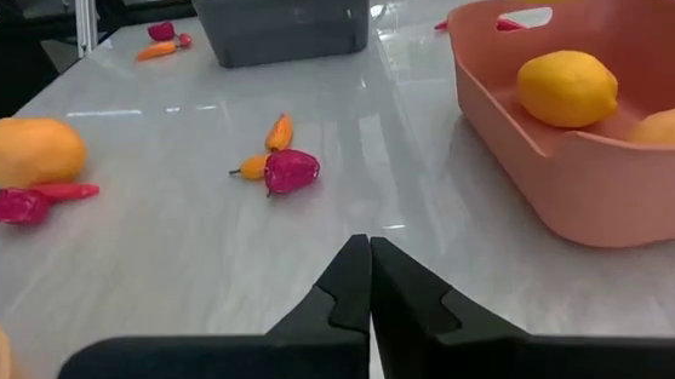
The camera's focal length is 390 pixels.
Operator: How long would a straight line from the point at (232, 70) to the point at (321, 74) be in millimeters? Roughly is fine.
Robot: About 112 mm
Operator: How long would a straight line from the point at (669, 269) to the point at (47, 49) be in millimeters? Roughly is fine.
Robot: About 879 mm
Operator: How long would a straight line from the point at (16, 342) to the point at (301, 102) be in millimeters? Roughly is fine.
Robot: About 276 mm
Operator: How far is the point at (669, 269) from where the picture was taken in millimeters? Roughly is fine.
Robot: About 205 mm
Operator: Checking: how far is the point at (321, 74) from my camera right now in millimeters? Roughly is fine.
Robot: About 422 mm
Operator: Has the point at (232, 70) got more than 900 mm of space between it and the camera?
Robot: Nope
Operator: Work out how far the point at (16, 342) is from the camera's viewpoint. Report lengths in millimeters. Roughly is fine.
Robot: About 212 mm
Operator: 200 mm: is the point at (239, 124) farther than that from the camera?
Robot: Yep
